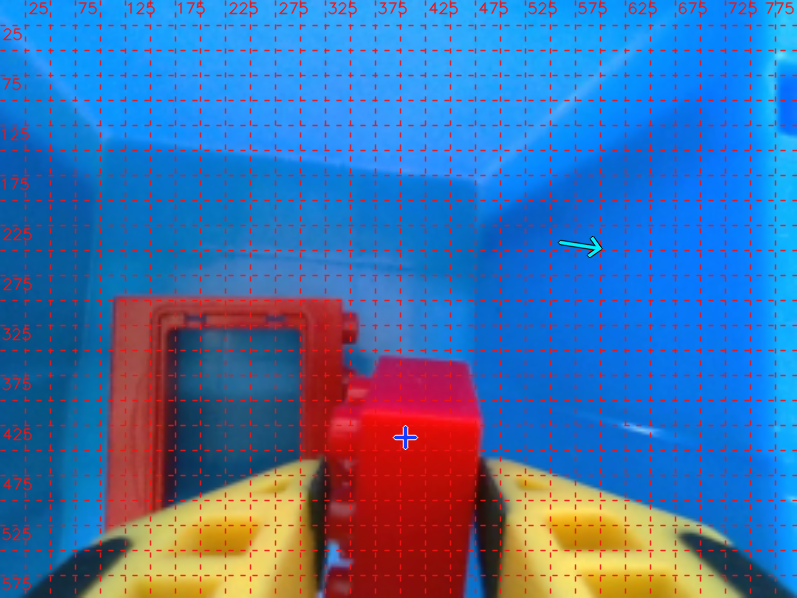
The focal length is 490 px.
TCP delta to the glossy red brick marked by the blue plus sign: 0.000 m right / 0.021 m up / 0.011 m back
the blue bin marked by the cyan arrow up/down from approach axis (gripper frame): 0.033 m up
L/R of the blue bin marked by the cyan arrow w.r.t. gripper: right
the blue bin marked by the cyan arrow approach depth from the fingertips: 0.040 m
